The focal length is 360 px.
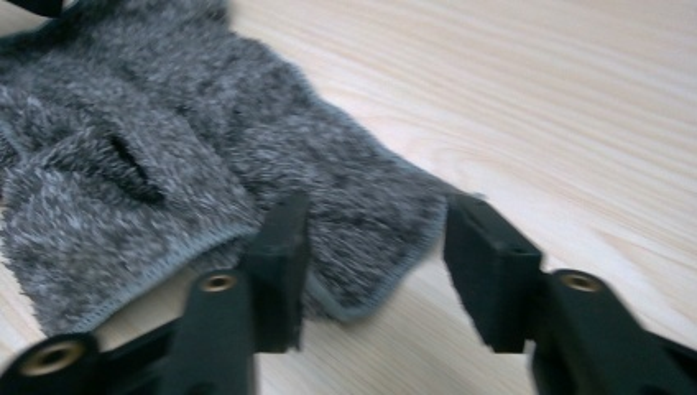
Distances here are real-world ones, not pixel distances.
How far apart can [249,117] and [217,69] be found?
4.4 cm

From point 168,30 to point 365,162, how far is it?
17.1cm

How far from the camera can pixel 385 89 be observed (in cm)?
21.0

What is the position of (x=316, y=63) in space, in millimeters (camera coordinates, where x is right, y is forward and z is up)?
(-20, 225, 84)

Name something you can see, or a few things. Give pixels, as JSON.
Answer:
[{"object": "cloth", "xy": [165, 165]}]

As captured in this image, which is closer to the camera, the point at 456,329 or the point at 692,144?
the point at 456,329

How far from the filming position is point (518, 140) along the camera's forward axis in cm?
18.7

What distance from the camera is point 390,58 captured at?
222mm

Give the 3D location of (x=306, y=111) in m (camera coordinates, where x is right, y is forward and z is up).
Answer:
(-0.023, 0.200, 0.048)

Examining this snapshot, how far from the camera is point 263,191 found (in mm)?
175

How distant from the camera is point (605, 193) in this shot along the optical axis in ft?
0.555

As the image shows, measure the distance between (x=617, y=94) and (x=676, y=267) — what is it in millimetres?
99

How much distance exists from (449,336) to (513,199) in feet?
0.236

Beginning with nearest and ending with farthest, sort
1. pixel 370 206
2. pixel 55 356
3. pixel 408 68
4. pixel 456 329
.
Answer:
pixel 55 356 < pixel 456 329 < pixel 370 206 < pixel 408 68

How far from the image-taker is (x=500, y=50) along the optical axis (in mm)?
220

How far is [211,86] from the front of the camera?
208mm

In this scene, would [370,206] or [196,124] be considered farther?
[196,124]

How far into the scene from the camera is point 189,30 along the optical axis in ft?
0.784
